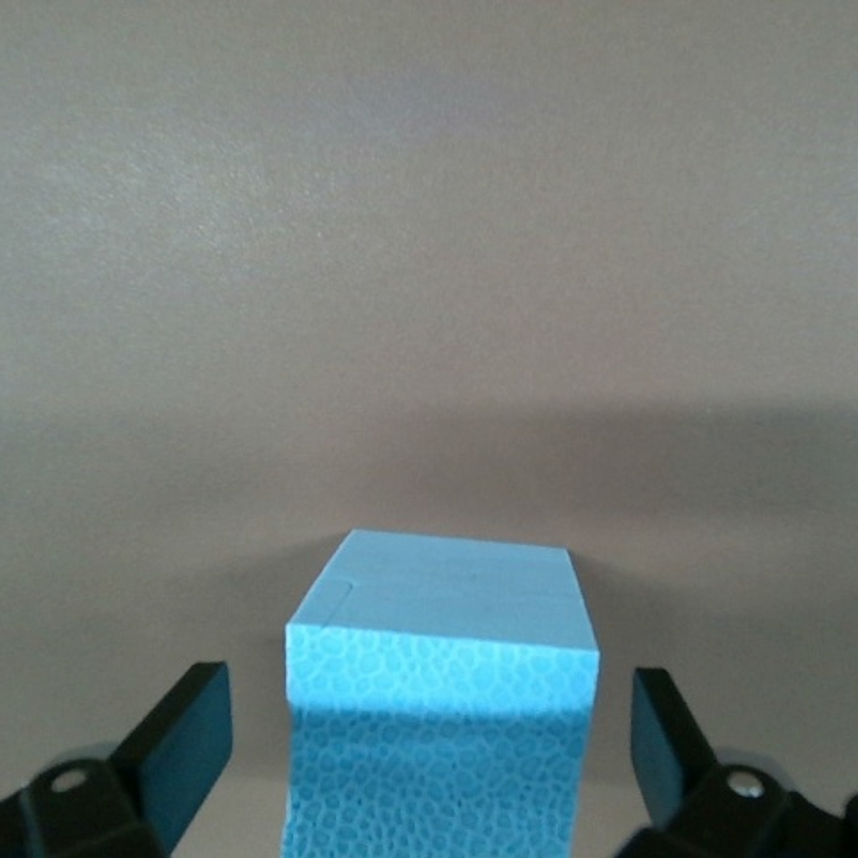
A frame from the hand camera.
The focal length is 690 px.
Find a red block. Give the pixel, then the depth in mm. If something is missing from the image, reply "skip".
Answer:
skip
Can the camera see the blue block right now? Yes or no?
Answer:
yes
